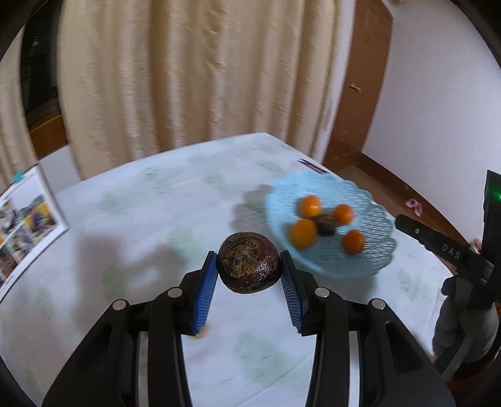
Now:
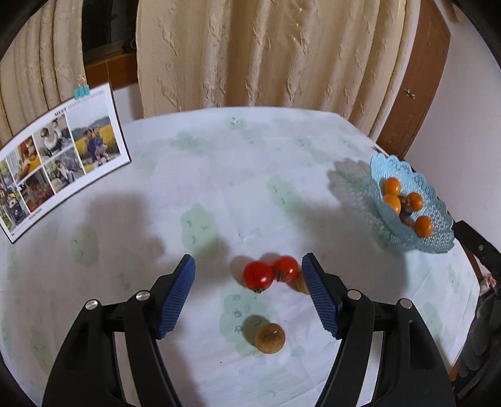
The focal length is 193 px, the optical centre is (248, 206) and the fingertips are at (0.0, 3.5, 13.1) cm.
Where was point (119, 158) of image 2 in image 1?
[59, 227]
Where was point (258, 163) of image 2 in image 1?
[164, 214]
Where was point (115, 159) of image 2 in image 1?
[56, 229]
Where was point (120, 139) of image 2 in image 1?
[56, 211]
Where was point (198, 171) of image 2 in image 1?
[115, 231]
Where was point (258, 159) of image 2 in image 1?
[165, 210]
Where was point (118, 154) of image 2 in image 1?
[57, 224]
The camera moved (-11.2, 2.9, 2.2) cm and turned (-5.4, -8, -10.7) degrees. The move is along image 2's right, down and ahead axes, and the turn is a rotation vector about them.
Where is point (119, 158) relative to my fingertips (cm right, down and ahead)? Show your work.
In image 1: (59, 227)
Lens distortion: too large to triangulate
Estimated depth ≈ 25.2 cm
Right of the camera ≈ -20.7 cm
Down from the camera ≈ -7.6 cm
From the fingertips = (right, down, depth) - fingertips = (-20.7, -7.6, 25.2) - (0.0, 3.5, 13.1) = (-20.7, -11.1, 12.1) cm
If I closed now, would that point be between the fingertips? no
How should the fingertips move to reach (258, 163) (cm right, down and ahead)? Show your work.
In image 1: (164, 214)
Lens distortion: too large to triangulate
Estimated depth ≈ 29.7 cm
Right of the camera = (x - centre x) × depth / focal length = (258 - 248) × 29.7 / 193 = 1.5 cm
Down from the camera = (y - centre y) × depth / focal length = (163 - 206) × 29.7 / 193 = -6.6 cm
From the fingertips = (right, down, depth) - fingertips = (1.5, -6.6, 29.7) - (0.0, 3.5, 13.1) = (1.5, -10.1, 16.6) cm
If I closed now, would that point be between the fingertips? no
